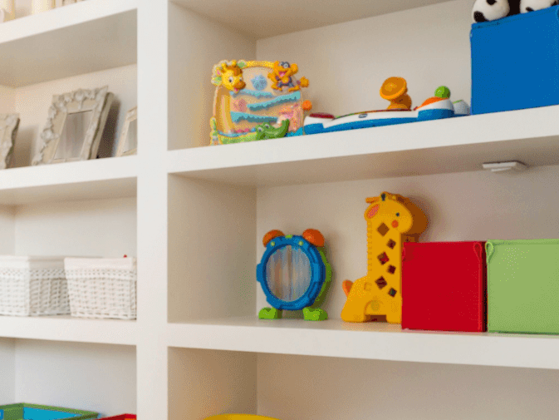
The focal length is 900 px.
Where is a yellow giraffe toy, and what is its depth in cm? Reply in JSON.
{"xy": [384, 258], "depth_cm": 184.8}
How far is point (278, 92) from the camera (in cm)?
185.6
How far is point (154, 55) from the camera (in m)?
1.88
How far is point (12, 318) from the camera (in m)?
2.15
